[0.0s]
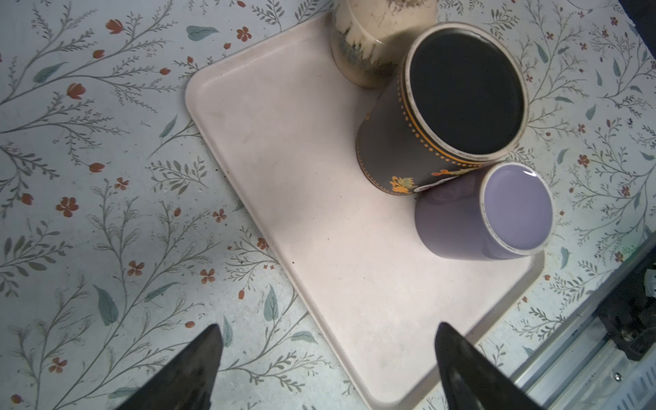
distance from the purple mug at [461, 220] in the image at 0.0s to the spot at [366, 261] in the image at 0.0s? 0.100 metres.
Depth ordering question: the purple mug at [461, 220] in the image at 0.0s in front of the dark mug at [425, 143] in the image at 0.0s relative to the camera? No.
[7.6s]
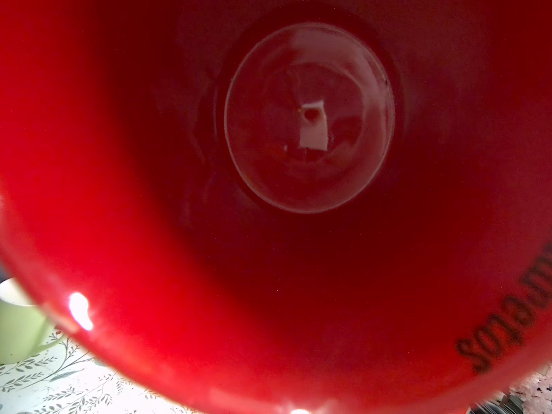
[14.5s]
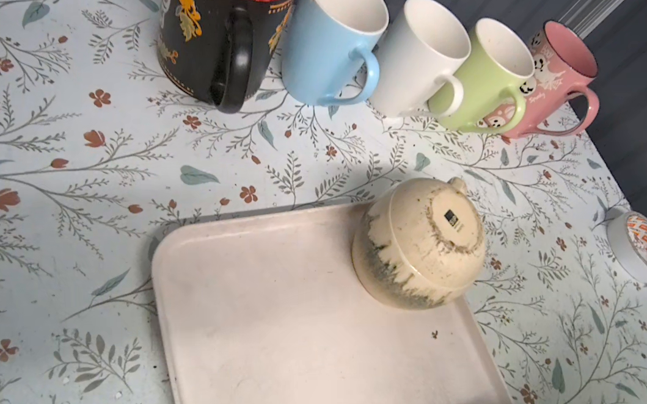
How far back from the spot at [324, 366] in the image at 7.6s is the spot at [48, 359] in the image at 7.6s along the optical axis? 0.352 metres.
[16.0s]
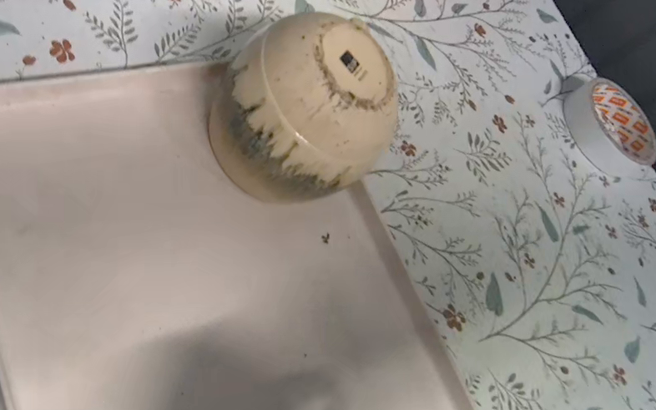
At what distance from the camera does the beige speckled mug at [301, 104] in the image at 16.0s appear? 0.308 metres.
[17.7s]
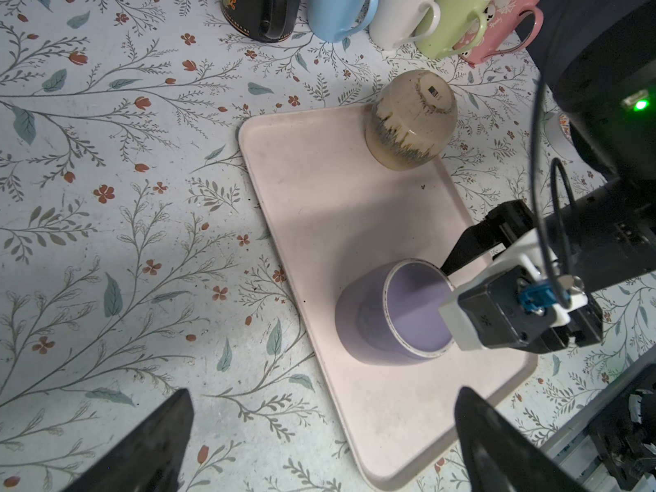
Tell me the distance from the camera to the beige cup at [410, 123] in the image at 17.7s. 0.309 metres.
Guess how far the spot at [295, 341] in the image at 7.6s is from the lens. 0.077 metres.
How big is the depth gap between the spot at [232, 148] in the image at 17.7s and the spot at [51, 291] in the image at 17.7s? 0.094 metres.
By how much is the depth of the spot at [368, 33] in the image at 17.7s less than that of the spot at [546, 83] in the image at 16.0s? 0.208 metres.
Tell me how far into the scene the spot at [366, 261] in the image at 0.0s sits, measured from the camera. 0.247 metres.
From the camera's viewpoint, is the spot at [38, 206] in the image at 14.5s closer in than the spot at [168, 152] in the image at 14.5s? Yes.
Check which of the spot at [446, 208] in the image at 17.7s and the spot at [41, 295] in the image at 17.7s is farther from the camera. The spot at [446, 208] in the image at 17.7s.
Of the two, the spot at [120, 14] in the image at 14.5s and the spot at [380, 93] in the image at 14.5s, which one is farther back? The spot at [380, 93] in the image at 14.5s.
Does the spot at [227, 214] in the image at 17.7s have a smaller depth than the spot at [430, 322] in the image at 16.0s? Yes.
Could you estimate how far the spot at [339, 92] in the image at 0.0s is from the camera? 0.270 metres.
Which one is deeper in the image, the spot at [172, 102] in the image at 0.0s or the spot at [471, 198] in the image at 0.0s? The spot at [172, 102] in the image at 0.0s.
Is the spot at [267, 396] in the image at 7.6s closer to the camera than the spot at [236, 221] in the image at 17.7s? Yes.
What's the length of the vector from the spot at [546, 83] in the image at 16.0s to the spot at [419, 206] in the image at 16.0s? 0.270 metres.
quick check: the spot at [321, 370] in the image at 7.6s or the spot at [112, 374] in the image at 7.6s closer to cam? The spot at [321, 370] in the image at 7.6s.
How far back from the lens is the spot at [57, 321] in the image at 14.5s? 0.255 metres.
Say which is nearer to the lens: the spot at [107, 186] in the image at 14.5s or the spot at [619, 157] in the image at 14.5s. The spot at [107, 186] in the image at 14.5s.
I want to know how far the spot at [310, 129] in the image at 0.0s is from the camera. 0.257 metres.
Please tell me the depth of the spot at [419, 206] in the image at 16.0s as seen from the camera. 0.470 metres.
